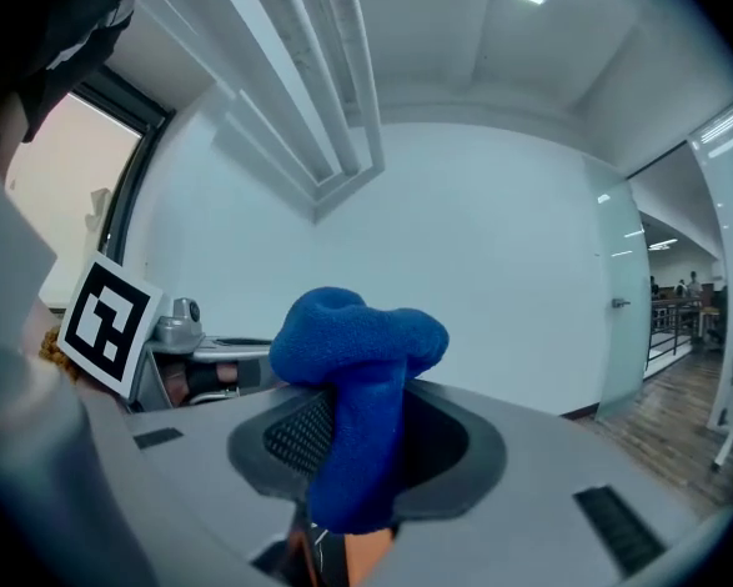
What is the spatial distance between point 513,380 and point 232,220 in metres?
1.804

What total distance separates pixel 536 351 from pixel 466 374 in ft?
1.718

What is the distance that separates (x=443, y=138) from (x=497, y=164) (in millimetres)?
472

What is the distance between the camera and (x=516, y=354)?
100.4cm

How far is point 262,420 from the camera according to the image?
0.057m

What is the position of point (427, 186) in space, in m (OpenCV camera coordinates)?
(0.428, -0.750, 1.178)

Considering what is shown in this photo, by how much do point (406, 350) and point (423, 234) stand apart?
3.976 feet

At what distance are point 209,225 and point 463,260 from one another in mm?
1332

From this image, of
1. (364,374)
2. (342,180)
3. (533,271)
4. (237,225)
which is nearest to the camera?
(364,374)

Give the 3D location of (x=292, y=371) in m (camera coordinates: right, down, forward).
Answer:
(-0.036, 0.038, 0.085)

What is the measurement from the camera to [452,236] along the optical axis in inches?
44.42

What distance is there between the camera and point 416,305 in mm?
1157

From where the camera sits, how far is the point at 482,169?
1104mm

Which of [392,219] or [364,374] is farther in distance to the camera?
[392,219]

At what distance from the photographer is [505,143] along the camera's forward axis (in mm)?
1078

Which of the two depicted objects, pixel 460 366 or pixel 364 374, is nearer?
pixel 364 374

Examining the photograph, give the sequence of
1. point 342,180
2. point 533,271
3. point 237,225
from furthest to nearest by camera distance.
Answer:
point 342,180, point 533,271, point 237,225

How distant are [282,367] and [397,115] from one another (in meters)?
2.034

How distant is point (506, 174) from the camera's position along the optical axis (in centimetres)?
106.7

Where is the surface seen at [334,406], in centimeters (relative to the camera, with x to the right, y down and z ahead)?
(-1.8, 6.1, 9.3)

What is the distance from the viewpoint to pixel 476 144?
112.4 centimetres

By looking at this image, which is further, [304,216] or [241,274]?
[304,216]

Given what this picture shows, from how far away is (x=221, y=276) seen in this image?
64.3 cm
